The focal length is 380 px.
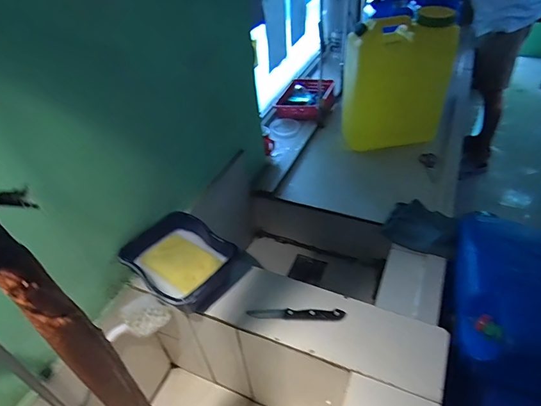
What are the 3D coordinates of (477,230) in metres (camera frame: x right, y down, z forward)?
(0.514, 0.069, 0.919)

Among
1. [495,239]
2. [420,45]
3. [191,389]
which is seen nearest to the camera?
[495,239]

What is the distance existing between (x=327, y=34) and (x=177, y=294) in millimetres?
1845

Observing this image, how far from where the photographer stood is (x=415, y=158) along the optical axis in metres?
1.308

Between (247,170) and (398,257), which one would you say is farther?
(247,170)

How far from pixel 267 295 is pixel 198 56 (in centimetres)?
62.2

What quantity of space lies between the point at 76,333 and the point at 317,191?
0.927 m

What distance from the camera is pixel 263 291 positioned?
2.459 ft

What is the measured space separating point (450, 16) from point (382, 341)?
39.78 inches

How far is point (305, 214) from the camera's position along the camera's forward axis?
122.2 centimetres

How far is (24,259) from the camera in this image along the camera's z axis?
0.309m

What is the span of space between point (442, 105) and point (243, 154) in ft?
2.494

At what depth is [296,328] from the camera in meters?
0.686

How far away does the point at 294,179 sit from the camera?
4.193 ft

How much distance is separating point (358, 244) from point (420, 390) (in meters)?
0.630

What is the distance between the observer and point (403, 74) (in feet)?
4.090

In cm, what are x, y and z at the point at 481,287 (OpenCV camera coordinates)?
(44.7, 17.8, 78.4)

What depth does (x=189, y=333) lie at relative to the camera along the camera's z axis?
83.1cm

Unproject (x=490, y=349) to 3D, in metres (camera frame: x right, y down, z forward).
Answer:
(0.426, 0.283, 0.715)

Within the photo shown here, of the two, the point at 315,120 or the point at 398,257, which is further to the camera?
the point at 315,120

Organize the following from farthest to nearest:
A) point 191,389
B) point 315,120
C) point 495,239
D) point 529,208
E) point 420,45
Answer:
point 529,208 → point 315,120 → point 420,45 → point 191,389 → point 495,239

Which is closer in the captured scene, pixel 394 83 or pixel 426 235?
pixel 426 235

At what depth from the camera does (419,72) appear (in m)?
1.231
